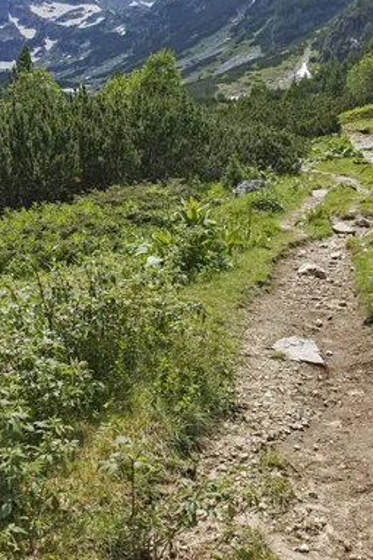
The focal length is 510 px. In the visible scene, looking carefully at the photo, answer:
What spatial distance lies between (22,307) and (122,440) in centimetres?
271

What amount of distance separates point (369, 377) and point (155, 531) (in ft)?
14.1

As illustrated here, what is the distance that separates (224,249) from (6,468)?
934cm

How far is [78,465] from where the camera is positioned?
5149mm

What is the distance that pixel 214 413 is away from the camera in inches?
254

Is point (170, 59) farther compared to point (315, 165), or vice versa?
point (170, 59)

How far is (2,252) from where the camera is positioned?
13.3 meters

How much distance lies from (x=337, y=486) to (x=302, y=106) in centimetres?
4793

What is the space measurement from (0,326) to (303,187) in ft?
57.9

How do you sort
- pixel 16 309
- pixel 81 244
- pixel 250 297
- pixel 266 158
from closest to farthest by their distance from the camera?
pixel 16 309, pixel 250 297, pixel 81 244, pixel 266 158

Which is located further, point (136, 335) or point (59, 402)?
point (136, 335)

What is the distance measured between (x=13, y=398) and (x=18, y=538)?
1307 millimetres

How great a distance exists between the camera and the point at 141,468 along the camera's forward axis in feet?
15.4

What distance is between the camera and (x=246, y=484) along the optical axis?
5377 millimetres

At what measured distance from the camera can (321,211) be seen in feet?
54.5

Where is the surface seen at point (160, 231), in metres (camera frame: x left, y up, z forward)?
(0.71, 1.30, 13.44)

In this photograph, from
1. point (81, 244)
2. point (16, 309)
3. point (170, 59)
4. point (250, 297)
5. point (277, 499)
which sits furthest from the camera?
point (170, 59)

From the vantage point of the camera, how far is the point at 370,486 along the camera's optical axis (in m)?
5.48

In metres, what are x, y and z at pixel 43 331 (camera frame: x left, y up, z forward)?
(1.72, -0.61, 6.06)

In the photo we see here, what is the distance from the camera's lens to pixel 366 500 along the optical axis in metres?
5.30

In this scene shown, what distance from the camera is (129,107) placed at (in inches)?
1120

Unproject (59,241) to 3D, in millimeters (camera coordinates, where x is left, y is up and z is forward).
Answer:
(3509, 1058, 13732)

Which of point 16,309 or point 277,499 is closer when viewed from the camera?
point 277,499
